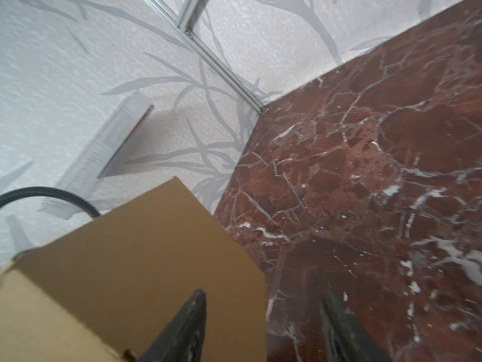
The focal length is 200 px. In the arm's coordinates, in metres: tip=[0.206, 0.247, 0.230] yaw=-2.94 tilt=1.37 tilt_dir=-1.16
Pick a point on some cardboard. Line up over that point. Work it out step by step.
Cardboard: at (124, 269)
Spot straight below the gripper: (416, 356)
Error right in the image ~ -0.055 m
Error up in the image ~ 0.016 m
Image right, in the arm's axes = (cos(yaw), sin(yaw)) = (cos(-2.94), sin(-2.94)) = (-0.980, -0.200)
Image up, in the arm's axes = (-sin(yaw), cos(yaw)) = (0.200, -0.980)
Move = error right * image right + error up * image up = -0.055 * (-0.980, -0.200) + 0.016 * (0.200, -0.980) = (0.057, -0.005) m
Target = tip + move = (0.206, 0.247) + (0.057, -0.005) = (0.263, 0.242) m
Length of the move = sqrt(0.057**2 + (-0.005)**2) = 0.057 m
Lined up before moving (within 0.02 m)? 0.057 >= 0.02, so no
